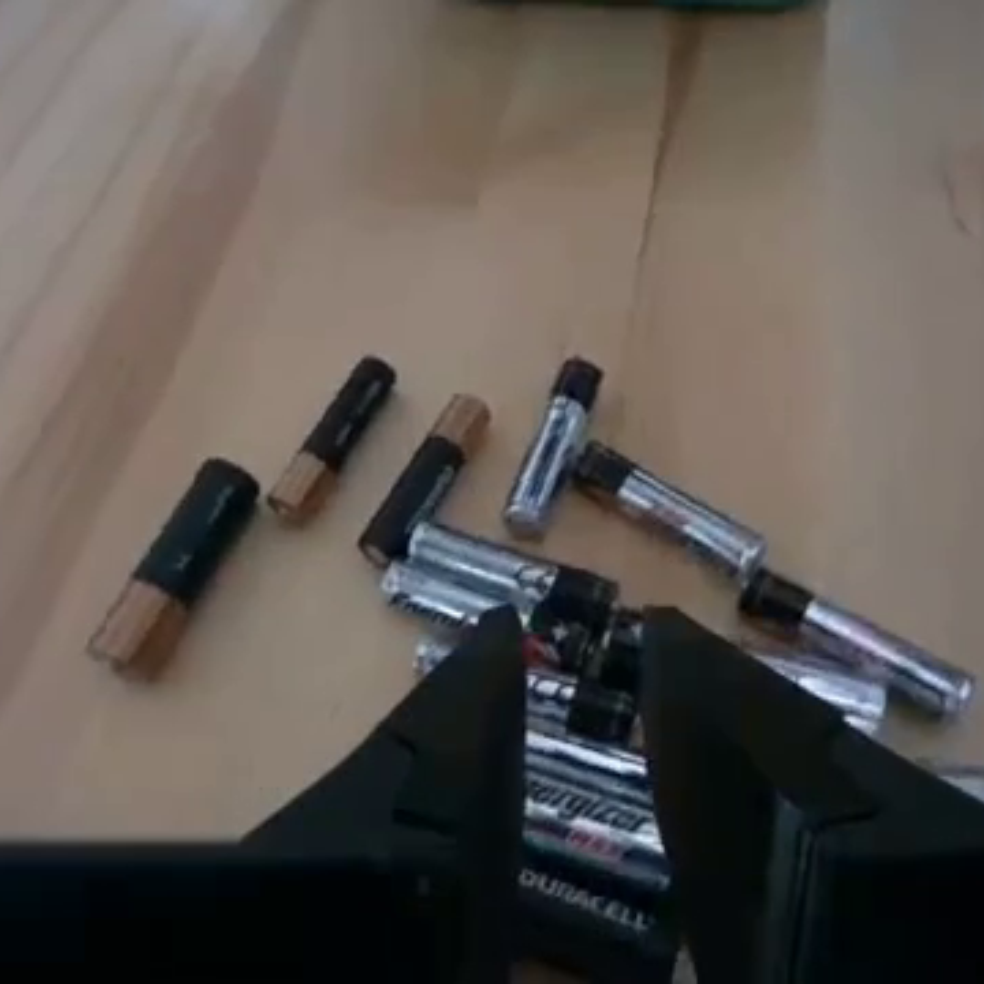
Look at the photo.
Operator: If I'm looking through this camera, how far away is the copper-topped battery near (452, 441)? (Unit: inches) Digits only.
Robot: 7.7
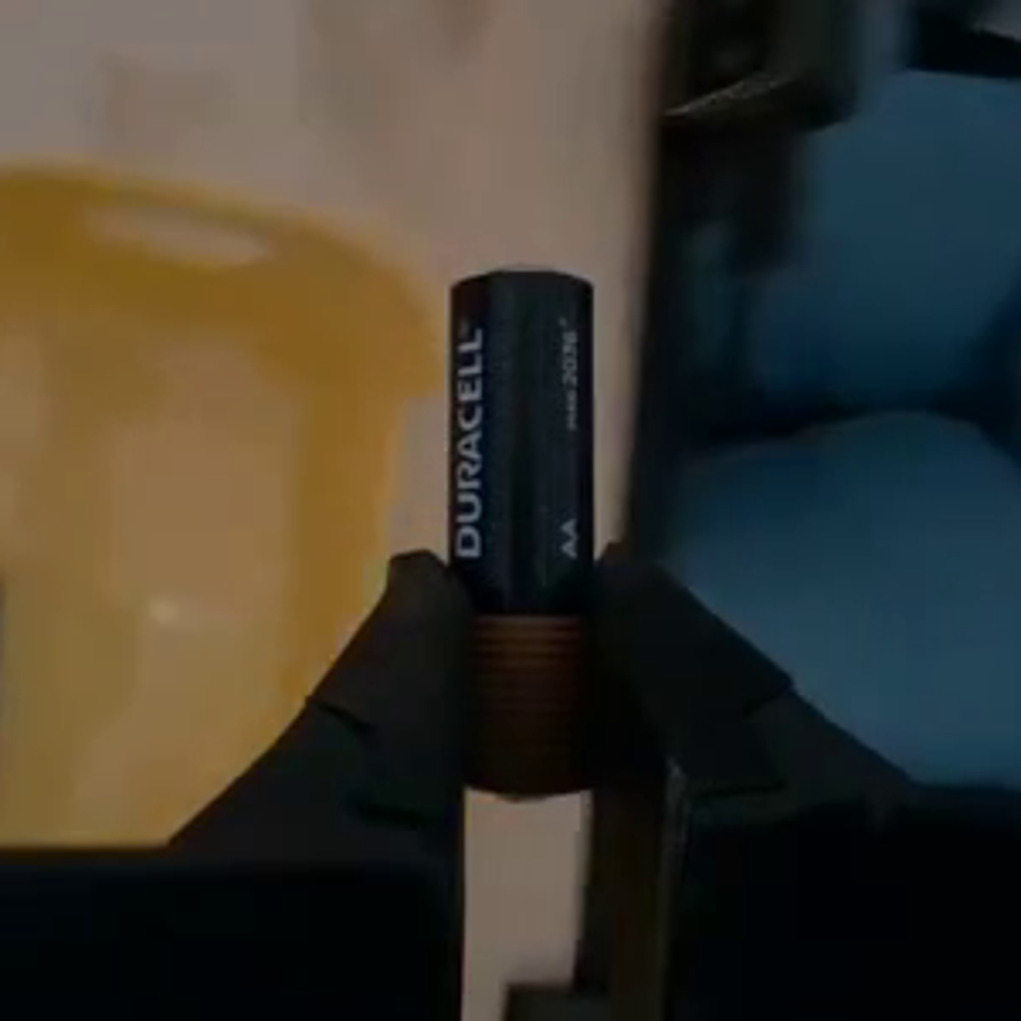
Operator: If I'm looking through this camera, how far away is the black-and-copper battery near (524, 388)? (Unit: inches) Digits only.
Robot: 4.0
